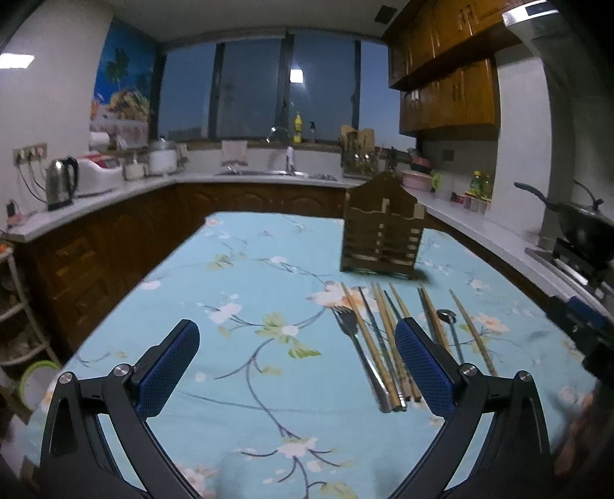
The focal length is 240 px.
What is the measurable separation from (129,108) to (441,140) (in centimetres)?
268.6

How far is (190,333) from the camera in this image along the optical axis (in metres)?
0.09

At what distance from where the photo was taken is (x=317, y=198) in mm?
1420

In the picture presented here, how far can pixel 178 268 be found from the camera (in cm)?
38.6

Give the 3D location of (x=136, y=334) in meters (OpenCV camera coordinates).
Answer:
(-0.192, 0.098, 0.225)

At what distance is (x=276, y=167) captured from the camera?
73.44 inches

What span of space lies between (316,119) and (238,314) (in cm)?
202.3

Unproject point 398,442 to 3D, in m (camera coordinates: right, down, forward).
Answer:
(0.086, 0.157, 0.134)

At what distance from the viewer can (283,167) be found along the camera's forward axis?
186.3cm

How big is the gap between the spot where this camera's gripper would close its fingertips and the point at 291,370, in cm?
11.8

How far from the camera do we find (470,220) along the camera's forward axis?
73.5 cm

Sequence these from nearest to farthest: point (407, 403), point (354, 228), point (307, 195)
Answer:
point (407, 403) → point (354, 228) → point (307, 195)

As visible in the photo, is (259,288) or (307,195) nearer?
(259,288)

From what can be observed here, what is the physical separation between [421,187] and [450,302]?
153.0 cm

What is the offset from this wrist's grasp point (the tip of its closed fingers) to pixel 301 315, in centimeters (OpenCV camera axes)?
(0.8, 4.7, 16.8)

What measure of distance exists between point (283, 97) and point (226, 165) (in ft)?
2.64

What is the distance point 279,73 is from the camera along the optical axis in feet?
5.60

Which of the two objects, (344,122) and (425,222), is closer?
(425,222)

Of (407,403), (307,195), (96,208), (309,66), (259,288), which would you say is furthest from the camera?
(309,66)

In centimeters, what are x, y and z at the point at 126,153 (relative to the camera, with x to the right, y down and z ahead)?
(-131.7, -76.5, 137.7)

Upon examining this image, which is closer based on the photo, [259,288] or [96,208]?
[259,288]

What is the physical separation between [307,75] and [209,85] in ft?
3.04

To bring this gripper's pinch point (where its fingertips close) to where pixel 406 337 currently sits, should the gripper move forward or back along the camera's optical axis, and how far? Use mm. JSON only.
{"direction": "back", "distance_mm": 38}

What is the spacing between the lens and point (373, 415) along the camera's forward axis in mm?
164

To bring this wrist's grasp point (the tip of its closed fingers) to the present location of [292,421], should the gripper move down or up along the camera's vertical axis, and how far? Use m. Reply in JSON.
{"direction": "down", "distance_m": 0.105}

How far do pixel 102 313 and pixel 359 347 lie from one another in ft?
3.62

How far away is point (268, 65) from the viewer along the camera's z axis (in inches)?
66.01
